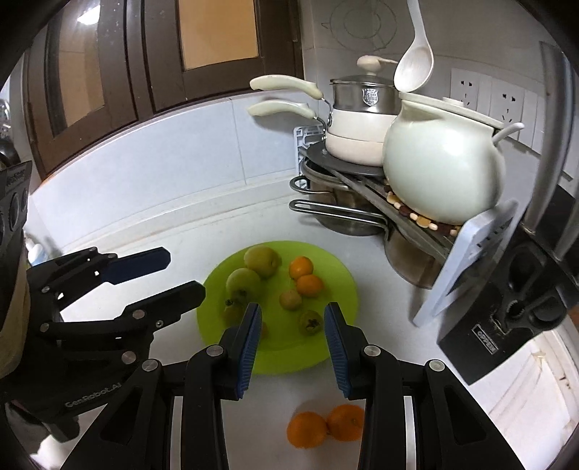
Camera-to-pixel 257,249 range, in centimeters?
31.9 centimetres.
Which is more close to camera, pixel 429,310 or pixel 368,327?
Pixel 429,310.
Between pixel 384,80 and pixel 455,277, which is at greater depth?
Pixel 384,80.
Check if pixel 195,202 is closer to camera than pixel 186,354.
Nope.
Now find how far pixel 368,327 is from pixel 186,354. Measure in centimeters.
24.3 centimetres.
